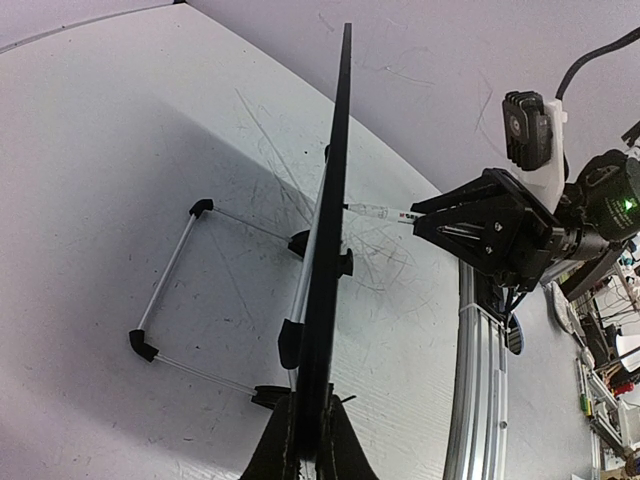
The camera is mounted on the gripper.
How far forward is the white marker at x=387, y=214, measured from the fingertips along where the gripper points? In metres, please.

Around 0.166 metres

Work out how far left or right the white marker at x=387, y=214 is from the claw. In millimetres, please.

Right 55 millimetres

